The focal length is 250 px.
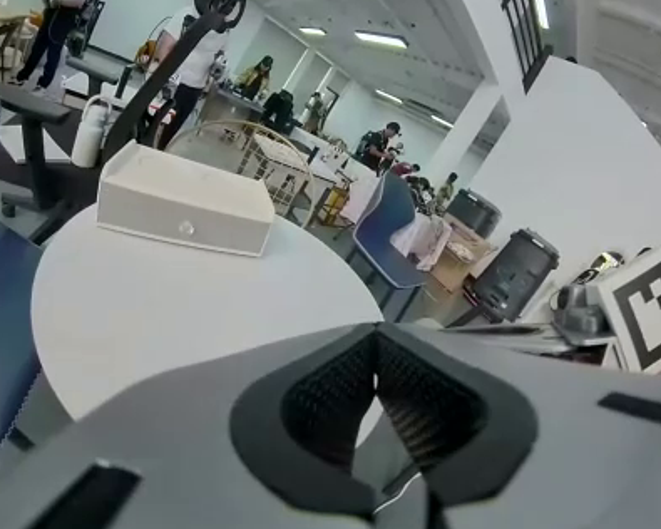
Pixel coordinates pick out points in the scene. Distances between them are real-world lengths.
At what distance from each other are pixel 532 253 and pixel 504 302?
0.606 meters

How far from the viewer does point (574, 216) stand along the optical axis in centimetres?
227.8

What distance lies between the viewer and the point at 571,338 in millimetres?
122

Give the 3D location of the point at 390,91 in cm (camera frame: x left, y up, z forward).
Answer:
(-112.0, 341.5, 412.7)

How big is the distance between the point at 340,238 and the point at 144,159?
2.018 meters

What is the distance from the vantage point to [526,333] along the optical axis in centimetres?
16.1

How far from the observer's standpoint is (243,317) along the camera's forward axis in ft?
1.067

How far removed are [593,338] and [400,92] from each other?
531.7 centimetres

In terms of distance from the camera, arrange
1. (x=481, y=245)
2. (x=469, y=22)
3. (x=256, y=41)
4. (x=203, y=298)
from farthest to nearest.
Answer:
(x=256, y=41), (x=481, y=245), (x=469, y=22), (x=203, y=298)

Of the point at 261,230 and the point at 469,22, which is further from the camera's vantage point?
the point at 469,22

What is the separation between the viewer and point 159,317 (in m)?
0.264

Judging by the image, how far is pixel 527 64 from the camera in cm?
218.9

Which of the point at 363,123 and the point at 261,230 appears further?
the point at 363,123

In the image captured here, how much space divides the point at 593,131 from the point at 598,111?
13.03 inches

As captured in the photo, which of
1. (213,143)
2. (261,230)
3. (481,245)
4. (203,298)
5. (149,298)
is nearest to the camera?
(149,298)

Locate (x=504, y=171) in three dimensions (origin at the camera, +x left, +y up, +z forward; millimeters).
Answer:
(-2409, 1208, 2814)

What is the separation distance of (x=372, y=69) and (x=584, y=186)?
433.9cm

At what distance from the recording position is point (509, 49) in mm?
1666

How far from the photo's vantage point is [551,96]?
7.167 ft

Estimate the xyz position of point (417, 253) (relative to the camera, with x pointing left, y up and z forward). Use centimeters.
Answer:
(-66.0, 6.8, 186.7)

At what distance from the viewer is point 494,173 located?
2908 millimetres

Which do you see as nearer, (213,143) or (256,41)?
(213,143)

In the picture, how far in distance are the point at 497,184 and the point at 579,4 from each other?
11.935ft
